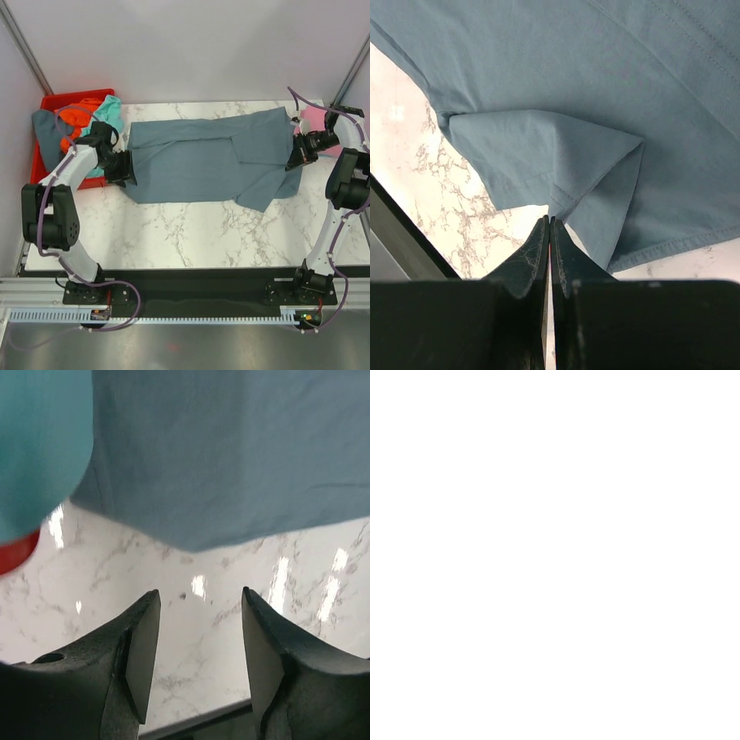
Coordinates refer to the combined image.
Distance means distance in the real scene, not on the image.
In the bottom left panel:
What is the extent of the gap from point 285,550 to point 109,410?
0.164 m

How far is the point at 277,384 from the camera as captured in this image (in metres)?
0.175

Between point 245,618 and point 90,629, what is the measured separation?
0.141 m

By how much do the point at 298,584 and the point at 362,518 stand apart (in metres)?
0.076

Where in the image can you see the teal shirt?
(2, 441)

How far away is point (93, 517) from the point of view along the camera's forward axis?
7.50 inches

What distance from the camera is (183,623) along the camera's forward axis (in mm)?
263

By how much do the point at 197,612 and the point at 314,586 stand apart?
0.367ft

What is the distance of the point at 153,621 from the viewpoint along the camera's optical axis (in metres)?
0.132

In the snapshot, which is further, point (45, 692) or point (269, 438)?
point (269, 438)

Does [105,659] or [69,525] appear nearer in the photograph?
[105,659]

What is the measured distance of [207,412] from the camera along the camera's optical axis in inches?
6.83

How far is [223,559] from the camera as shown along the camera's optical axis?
0.238 metres

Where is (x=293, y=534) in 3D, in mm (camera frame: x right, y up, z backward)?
(85, 16, -244)

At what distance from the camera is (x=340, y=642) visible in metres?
0.357

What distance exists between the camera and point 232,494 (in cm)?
20.7

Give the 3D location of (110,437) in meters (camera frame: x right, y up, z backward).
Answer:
(-0.038, 0.060, -0.166)

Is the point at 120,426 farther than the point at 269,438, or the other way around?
the point at 269,438
